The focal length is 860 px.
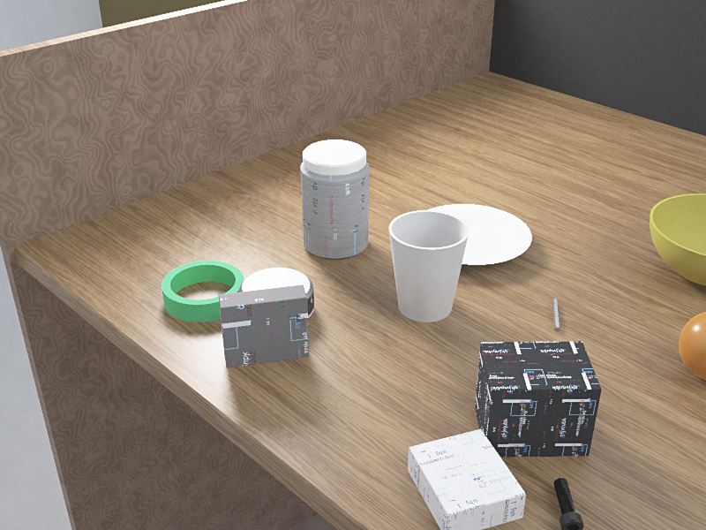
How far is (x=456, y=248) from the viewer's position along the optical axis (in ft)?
3.01

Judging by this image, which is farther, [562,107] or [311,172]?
[562,107]

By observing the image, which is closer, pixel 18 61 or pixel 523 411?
pixel 523 411

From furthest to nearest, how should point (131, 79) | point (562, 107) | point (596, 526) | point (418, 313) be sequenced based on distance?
1. point (562, 107)
2. point (131, 79)
3. point (418, 313)
4. point (596, 526)

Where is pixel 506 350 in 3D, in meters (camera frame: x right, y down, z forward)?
(0.142, 0.079, 0.794)

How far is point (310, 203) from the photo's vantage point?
105.4 centimetres

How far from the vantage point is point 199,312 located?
0.97 m

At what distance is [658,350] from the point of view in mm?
926

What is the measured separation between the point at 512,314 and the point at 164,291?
0.40m

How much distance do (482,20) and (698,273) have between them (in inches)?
31.92

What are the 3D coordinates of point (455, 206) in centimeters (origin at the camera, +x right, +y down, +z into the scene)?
(14.1, -8.0, 117.1)

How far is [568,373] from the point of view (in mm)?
765

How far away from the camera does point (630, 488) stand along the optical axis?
0.76m

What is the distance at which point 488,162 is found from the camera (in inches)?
52.74

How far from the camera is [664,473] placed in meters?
0.77

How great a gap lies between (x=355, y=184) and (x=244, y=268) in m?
0.18

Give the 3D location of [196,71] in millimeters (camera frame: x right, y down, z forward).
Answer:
(-223, -276, 1217)

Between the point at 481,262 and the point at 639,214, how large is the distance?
28.8cm

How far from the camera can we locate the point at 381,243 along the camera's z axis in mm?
1124

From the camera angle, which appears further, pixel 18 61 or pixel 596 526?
pixel 18 61

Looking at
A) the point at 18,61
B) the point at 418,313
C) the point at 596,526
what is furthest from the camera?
the point at 18,61

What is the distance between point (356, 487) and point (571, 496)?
0.19 meters

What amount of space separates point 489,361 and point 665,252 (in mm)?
355
